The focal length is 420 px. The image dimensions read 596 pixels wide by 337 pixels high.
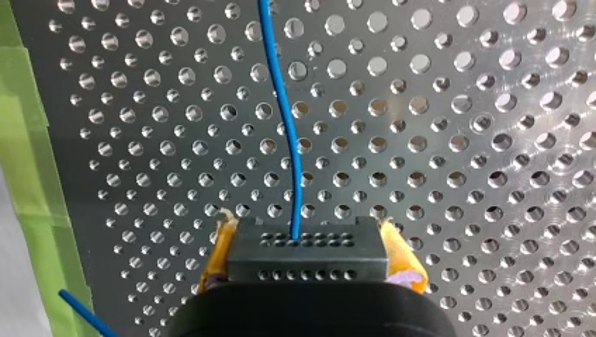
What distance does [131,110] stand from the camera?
0.789ft

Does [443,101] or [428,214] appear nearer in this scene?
[443,101]

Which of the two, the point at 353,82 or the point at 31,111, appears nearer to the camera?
the point at 353,82

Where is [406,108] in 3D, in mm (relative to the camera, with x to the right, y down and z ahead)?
(54, -36, 213)

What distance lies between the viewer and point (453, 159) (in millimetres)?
220

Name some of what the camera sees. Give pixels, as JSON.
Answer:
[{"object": "black connector", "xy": [307, 247]}, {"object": "blue cable", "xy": [290, 132]}]

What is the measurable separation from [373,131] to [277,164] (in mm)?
56

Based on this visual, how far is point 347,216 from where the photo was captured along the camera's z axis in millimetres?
246

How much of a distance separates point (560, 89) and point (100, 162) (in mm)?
251

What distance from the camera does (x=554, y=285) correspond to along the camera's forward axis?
239 mm

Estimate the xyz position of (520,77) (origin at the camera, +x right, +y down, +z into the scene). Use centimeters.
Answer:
(10.3, -4.8, 19.9)

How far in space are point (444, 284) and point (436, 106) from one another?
0.354ft

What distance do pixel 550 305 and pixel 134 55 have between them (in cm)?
27.2

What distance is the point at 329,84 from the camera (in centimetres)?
21.5

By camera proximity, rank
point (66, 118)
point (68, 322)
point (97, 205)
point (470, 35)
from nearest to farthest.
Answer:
point (470, 35)
point (66, 118)
point (97, 205)
point (68, 322)

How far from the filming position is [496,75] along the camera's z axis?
0.200m

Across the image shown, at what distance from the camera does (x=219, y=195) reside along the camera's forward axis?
0.253 m

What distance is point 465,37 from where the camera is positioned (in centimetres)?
19.6
